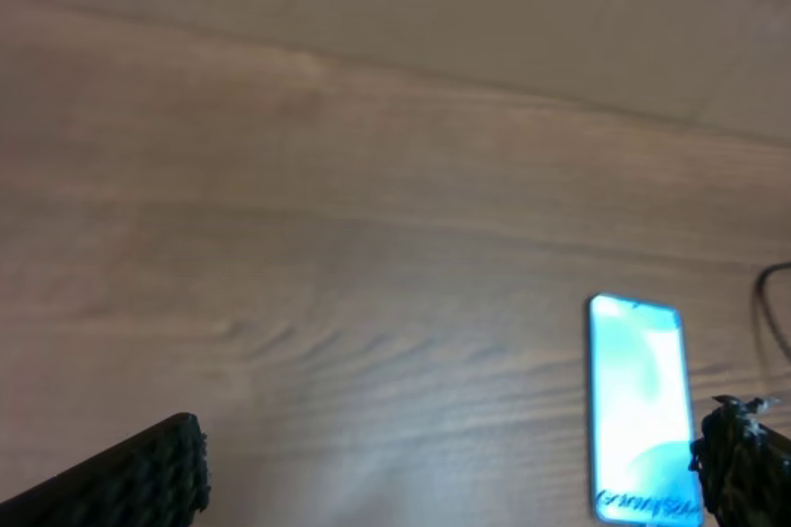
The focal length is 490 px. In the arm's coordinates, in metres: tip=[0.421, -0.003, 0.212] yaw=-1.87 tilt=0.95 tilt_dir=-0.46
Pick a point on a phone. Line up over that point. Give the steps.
Phone: at (644, 493)
Going straight down, the gripper lands at: (353, 491)
Offset right in the picture ≈ 0.188 m
Offset up in the picture ≈ 0.002 m
Picture right, in the arm's axes = (cos(yaw), sin(yaw)) = (cos(-1.87), sin(-1.87)) = (-0.295, -0.956)
Picture up, in the arm's axes = (-sin(yaw), cos(yaw)) = (0.956, -0.295)
Move = offset right × picture right + offset up × picture up = 0.188 × (-0.295, -0.956) + 0.002 × (0.956, -0.295) = (-0.054, -0.180) m
New position = tip + move = (0.421, -0.003) + (-0.054, -0.180) = (0.367, -0.183) m
Length of the move = √((-0.054)² + (-0.180)²) = 0.188 m
Already lined up (within 0.02 m)? 0.188 ≥ 0.02, so no
